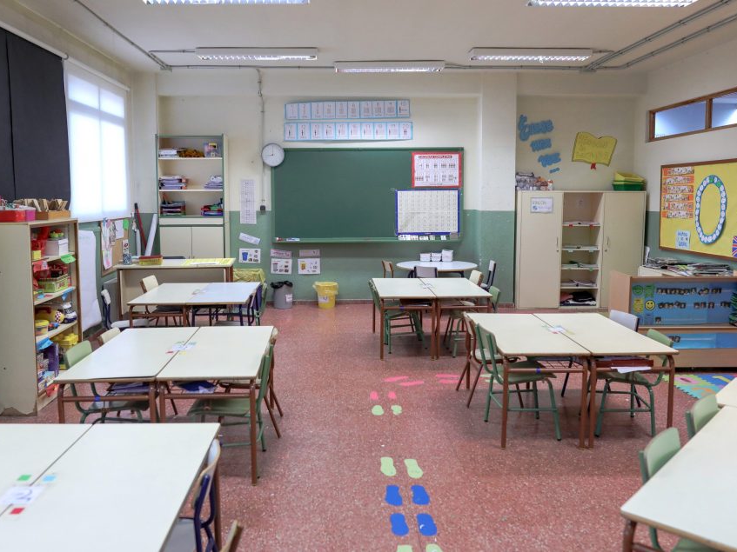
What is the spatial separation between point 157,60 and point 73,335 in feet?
13.3

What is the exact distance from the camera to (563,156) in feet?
29.9

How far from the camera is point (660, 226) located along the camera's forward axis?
8.35 meters

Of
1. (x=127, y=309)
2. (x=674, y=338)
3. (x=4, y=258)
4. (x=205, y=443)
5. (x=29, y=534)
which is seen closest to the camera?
(x=29, y=534)

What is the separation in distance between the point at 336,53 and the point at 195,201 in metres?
3.08

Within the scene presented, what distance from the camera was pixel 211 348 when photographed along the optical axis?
13.0 ft

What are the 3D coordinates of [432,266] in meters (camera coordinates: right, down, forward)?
(0.85, -0.13, 8.04)

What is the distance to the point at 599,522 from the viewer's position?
10.2 feet

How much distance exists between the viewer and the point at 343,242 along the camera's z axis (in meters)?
9.16

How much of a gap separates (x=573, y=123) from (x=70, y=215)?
7.02 meters

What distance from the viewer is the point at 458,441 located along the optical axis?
13.6ft

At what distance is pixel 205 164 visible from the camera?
29.0 ft

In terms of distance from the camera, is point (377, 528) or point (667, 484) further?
point (377, 528)

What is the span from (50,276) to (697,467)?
193 inches

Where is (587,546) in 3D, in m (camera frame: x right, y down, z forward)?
(1.04, 1.28, 2.89)

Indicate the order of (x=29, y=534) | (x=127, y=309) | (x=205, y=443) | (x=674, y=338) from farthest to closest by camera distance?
(x=127, y=309) > (x=674, y=338) > (x=205, y=443) > (x=29, y=534)

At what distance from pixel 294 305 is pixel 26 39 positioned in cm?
491

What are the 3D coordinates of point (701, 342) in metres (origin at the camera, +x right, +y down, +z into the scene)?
(3.20, 0.64, 5.85)

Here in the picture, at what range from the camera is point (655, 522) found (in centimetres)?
185

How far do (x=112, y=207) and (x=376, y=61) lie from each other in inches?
151

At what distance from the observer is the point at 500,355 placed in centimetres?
451

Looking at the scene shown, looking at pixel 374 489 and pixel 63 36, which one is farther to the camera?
pixel 63 36

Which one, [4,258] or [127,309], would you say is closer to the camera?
[4,258]
